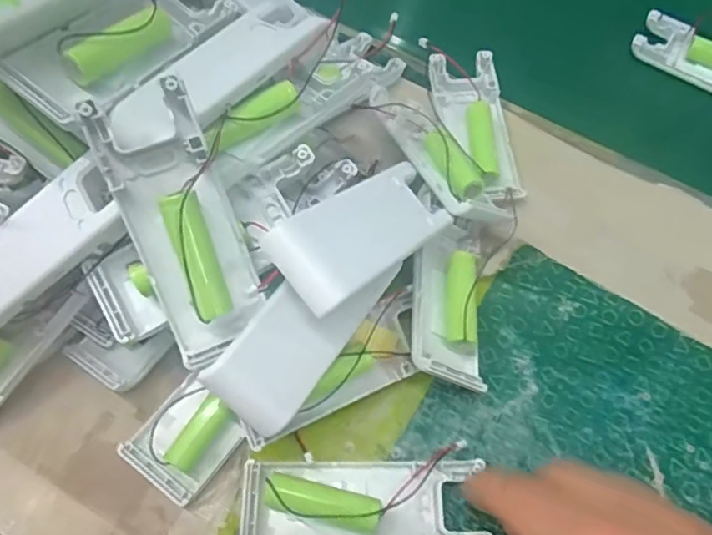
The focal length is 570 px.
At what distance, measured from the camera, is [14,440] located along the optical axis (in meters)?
0.261

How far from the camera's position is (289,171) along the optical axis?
0.797 feet

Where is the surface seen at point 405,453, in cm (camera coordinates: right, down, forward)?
(2.3, 8.6, 26.1)

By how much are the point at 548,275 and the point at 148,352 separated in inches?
8.09

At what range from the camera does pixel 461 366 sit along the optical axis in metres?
0.269

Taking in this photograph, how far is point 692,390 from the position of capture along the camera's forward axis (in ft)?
0.910

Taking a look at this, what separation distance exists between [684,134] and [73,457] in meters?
0.846

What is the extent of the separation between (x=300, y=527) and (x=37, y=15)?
231mm

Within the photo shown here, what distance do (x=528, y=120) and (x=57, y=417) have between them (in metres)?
0.306

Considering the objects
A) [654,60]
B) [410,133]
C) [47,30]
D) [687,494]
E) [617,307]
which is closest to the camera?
[47,30]

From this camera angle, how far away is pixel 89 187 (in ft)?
0.759

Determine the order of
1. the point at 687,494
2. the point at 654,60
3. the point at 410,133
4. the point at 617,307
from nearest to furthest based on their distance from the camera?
the point at 687,494
the point at 617,307
the point at 410,133
the point at 654,60

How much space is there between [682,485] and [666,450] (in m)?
0.016

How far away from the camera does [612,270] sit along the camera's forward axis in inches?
11.93

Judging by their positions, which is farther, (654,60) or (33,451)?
(654,60)

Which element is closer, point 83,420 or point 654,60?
point 83,420

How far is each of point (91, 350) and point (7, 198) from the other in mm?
79

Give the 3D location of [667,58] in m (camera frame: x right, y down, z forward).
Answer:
(0.212, -0.142, 0.387)

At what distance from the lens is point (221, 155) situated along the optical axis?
24.1cm

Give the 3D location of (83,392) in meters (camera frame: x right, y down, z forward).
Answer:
(-0.128, 0.059, 0.269)

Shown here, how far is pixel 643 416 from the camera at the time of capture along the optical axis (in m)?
0.272

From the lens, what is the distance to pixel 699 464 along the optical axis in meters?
0.262
